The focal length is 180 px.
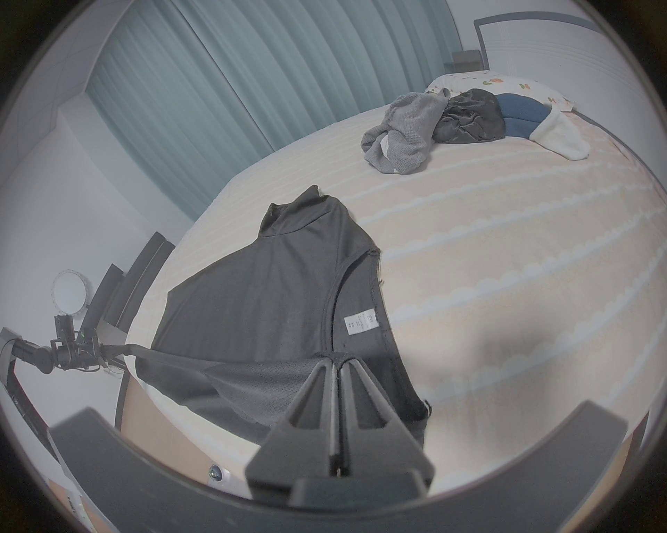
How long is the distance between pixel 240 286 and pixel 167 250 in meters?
2.295

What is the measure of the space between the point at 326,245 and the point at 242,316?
17.0 cm

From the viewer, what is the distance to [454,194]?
0.744 ft

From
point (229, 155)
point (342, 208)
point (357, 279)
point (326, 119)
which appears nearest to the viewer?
point (357, 279)

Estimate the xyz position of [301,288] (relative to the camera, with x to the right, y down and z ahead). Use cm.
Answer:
(-4.1, 2.9, 23.7)

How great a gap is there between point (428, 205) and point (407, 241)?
75 mm

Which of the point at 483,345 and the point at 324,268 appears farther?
the point at 324,268

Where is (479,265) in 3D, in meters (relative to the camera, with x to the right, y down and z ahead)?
(0.154, -0.001, 0.158)

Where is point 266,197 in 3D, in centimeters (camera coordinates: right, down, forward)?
(-21.7, -22.7, 54.9)

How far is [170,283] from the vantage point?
0.547 meters

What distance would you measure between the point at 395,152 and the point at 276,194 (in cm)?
38.0

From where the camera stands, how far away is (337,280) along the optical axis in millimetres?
215

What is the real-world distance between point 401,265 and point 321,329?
0.115 meters

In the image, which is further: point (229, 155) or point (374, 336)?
point (229, 155)

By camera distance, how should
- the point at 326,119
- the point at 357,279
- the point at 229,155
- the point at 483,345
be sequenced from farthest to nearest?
1. the point at 229,155
2. the point at 326,119
3. the point at 357,279
4. the point at 483,345

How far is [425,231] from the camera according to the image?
0.213 meters

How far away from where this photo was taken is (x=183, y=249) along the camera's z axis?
2.403 feet

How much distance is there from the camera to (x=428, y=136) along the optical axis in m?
0.302

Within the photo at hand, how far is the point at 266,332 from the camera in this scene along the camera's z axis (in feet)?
0.713

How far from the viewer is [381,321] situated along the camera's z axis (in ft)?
0.561

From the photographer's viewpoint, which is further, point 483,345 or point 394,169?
point 394,169

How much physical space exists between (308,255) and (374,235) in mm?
102

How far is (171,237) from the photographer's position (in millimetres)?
1876
